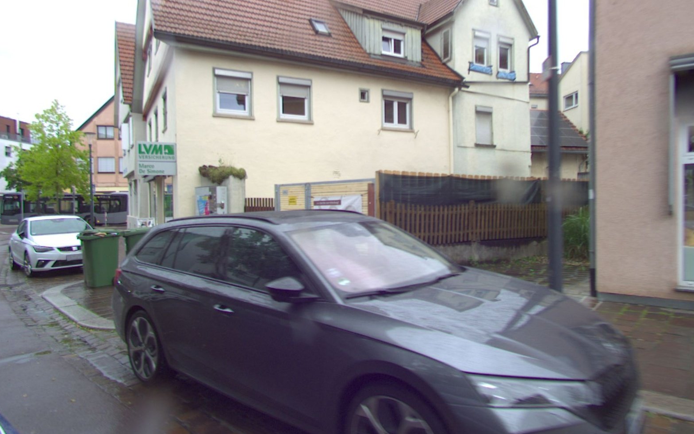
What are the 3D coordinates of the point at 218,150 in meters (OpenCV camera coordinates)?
(-3.56, -1.81, 12.24)

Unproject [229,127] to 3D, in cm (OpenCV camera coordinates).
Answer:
(-330, -244, 1236)

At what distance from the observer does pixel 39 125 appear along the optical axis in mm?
20354

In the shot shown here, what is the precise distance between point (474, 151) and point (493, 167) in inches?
45.0

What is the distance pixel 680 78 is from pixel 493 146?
12.1 meters

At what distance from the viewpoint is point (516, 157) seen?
17693mm

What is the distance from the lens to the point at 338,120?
1393 cm

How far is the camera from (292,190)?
10.7 meters

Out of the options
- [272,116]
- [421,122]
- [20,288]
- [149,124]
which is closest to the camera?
[20,288]

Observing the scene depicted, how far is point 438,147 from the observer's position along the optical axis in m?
15.8

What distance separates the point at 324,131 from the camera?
13724 mm

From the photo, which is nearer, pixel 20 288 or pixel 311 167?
pixel 20 288

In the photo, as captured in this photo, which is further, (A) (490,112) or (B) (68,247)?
(A) (490,112)

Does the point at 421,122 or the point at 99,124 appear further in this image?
the point at 99,124

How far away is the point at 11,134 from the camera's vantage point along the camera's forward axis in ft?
189

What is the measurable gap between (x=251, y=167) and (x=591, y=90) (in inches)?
358

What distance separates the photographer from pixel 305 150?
1346 centimetres

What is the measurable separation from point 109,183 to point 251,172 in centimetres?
3846

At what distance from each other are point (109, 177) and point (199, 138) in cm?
3845

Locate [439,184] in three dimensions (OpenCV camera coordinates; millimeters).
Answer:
(1958, -684, 9380)

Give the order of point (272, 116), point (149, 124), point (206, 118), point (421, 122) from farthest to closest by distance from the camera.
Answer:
point (149, 124)
point (421, 122)
point (272, 116)
point (206, 118)

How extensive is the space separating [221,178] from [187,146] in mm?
1448

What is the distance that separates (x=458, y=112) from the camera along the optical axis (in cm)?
1624
